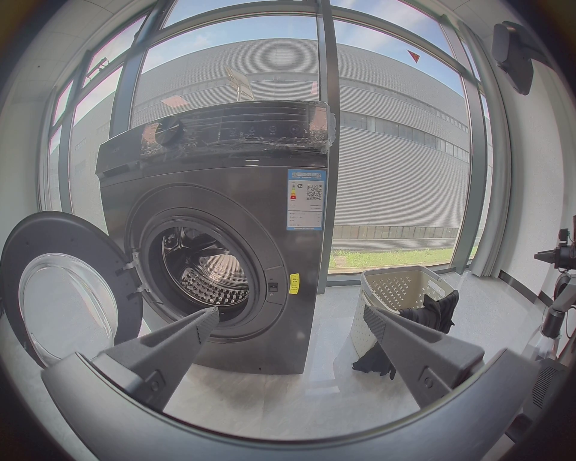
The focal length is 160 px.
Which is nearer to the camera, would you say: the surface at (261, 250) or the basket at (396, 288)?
Pretty sure it's the surface at (261, 250).

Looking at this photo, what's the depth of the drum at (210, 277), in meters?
Maybe 0.597 m.

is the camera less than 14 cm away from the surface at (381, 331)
Yes

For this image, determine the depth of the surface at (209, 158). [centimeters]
Approximately 24.7 cm.

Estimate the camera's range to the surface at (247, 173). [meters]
0.261 m or so.

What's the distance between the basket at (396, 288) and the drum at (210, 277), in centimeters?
About 86.3 cm apart.

